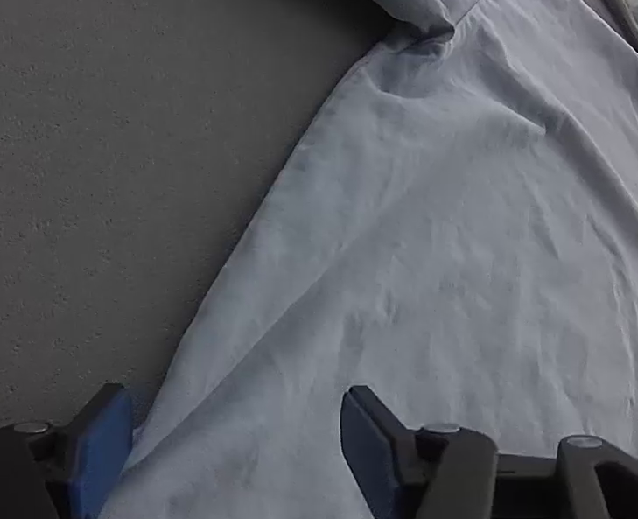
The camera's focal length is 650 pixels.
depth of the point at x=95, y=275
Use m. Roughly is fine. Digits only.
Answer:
0.19
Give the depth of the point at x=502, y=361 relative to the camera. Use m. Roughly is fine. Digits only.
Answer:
0.29
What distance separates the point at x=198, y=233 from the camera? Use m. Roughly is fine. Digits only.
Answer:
0.21
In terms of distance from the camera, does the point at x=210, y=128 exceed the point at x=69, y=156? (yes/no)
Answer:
yes
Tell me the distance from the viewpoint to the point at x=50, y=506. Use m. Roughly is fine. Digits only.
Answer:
0.07
